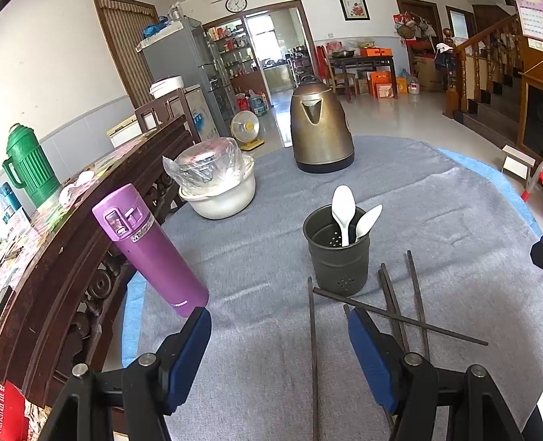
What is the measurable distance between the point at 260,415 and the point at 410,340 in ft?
0.649

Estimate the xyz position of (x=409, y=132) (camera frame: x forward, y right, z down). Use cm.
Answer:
(214.6, 141.0, -96.1)

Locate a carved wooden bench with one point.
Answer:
[59,261]

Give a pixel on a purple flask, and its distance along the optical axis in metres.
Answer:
[151,249], 0.280 metres

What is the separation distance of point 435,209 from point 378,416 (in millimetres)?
369

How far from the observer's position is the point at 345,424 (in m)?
0.181

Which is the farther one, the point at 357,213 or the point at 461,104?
the point at 461,104

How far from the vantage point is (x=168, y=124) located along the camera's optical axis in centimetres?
75.2

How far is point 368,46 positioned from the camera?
127.88 inches

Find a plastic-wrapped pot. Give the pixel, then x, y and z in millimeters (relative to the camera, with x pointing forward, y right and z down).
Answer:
(219, 181), at (481, -105, -79)

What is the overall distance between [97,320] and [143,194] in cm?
34.5

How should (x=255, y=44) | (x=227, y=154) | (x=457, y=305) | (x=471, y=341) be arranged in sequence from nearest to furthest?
(x=471, y=341) → (x=457, y=305) → (x=227, y=154) → (x=255, y=44)

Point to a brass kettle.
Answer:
[320,130]

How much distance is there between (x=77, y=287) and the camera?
329mm

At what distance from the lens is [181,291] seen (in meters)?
0.329

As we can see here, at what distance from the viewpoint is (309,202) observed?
0.507 m

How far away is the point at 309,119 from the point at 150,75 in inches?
111.39

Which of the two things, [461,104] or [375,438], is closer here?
[375,438]

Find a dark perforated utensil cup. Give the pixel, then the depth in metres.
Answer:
(337, 253), 0.259 metres

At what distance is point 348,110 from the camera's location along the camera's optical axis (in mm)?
3106

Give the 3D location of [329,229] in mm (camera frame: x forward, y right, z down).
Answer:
(314, 75, 11)

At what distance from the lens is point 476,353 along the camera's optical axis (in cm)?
18.3
